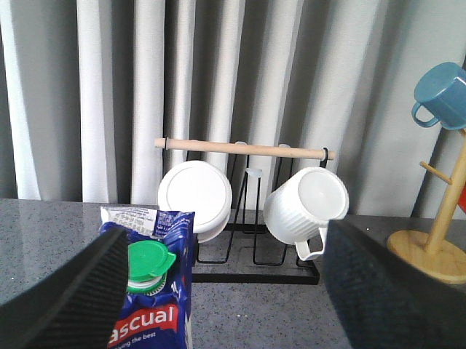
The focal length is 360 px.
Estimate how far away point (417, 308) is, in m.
0.068
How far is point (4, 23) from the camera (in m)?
0.502
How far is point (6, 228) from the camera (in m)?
0.548
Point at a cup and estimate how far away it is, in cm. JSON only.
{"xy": [300, 209], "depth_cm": 42.1}
